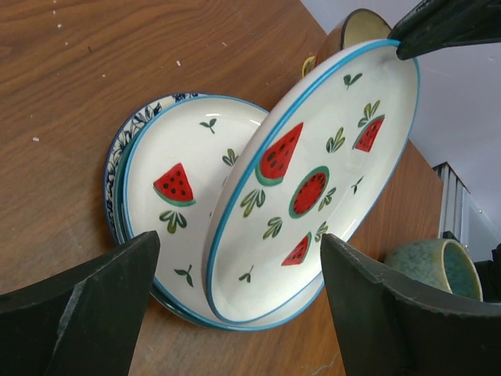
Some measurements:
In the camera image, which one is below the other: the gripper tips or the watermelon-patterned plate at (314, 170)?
In the camera image, the gripper tips are below the watermelon-patterned plate at (314, 170).

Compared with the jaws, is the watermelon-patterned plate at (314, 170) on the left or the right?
I'm going with right.

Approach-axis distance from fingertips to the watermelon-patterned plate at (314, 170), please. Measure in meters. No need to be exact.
0.05 m in the pointing direction.

